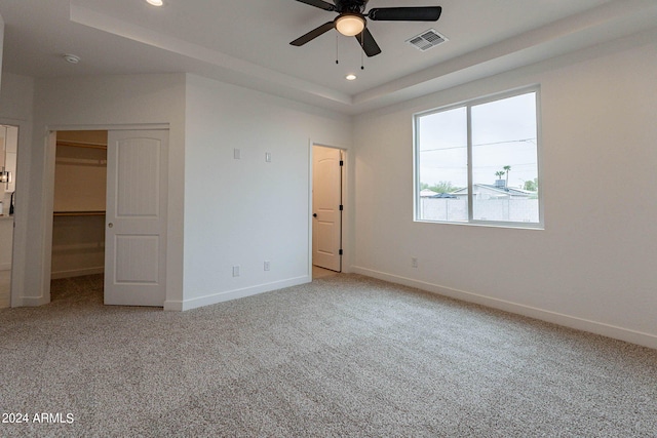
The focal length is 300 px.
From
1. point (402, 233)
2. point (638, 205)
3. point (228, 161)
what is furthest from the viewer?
point (402, 233)

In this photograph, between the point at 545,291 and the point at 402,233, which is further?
the point at 402,233

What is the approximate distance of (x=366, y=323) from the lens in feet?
9.93

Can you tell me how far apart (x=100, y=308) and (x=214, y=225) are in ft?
5.05

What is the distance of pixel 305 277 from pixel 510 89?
3.59 meters

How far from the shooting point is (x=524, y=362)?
228 centimetres

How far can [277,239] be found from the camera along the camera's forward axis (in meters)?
4.25

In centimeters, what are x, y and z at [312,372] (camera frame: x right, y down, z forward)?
(-11, 109, 211)

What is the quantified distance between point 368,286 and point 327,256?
139 cm

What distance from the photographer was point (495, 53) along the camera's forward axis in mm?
3100

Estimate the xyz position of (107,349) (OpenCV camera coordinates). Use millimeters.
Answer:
(-1794, 1057, 2412)

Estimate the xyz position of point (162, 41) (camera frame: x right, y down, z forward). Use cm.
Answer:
(-161, -172, 288)

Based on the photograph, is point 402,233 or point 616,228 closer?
point 616,228

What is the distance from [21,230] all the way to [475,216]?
5424mm

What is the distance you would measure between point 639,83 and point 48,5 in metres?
4.84

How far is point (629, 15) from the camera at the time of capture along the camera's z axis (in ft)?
7.78

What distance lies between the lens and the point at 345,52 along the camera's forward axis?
3.31 metres

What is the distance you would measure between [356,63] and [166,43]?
203 cm

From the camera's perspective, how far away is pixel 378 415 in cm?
168

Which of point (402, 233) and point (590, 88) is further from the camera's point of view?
point (402, 233)

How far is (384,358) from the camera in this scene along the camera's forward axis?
2324 mm

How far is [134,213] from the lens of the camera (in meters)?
3.48

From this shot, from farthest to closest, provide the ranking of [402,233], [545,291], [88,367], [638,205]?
1. [402,233]
2. [545,291]
3. [638,205]
4. [88,367]
